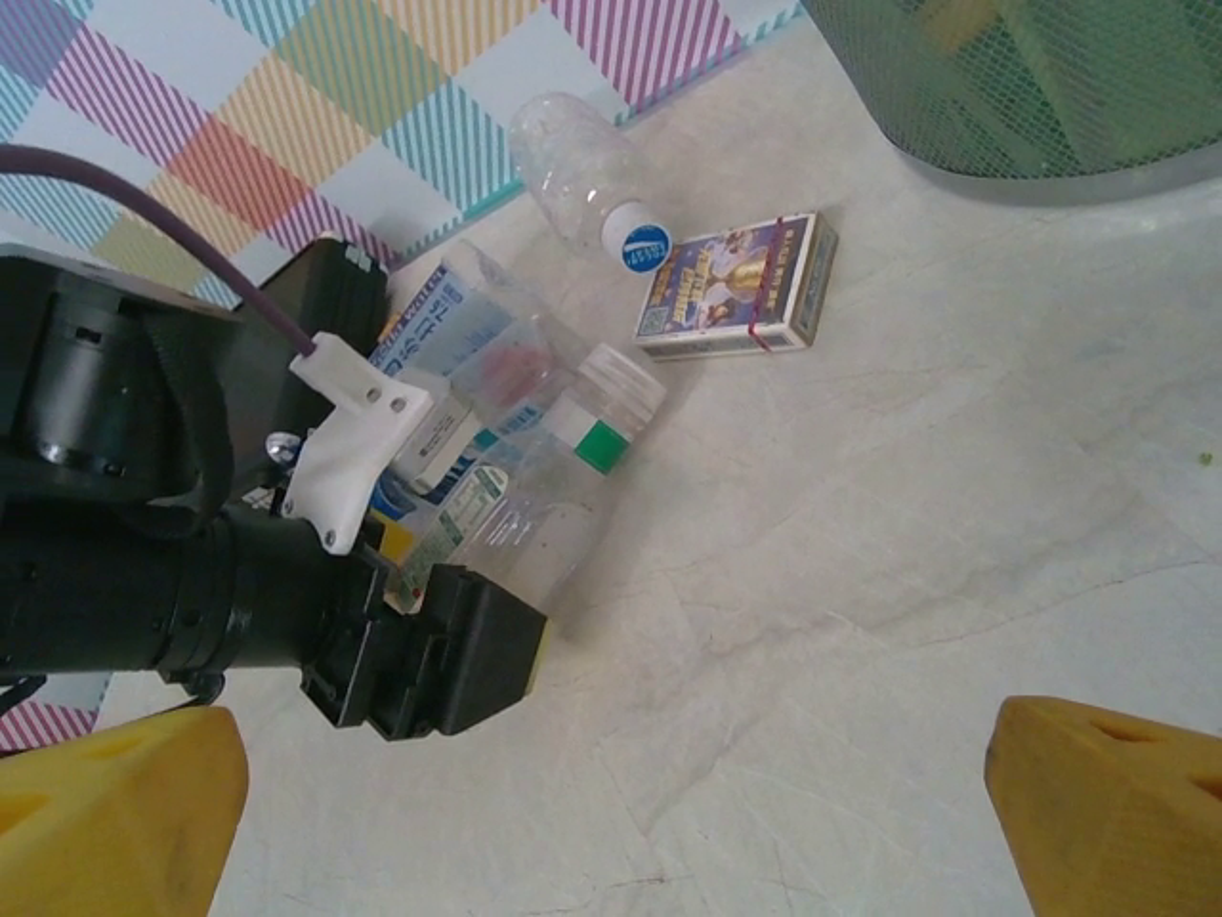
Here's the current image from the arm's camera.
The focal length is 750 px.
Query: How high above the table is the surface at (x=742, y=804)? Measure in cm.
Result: 0.0cm
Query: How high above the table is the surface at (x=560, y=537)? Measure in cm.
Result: 2.3cm
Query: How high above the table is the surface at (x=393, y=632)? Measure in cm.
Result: 9.3cm
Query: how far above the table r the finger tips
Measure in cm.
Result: 17.5cm
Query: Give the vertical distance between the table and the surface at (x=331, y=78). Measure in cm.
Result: 12.7cm
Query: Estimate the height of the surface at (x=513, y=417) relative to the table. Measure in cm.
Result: 4.6cm
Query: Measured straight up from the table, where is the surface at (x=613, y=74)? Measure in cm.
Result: 1.7cm
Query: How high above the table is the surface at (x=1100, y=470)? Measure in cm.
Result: 0.0cm
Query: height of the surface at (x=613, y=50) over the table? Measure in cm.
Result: 3.0cm
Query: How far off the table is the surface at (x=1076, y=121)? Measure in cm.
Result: 4.4cm
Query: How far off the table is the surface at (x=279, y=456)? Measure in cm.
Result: 6.0cm
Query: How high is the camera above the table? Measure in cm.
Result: 25.2cm
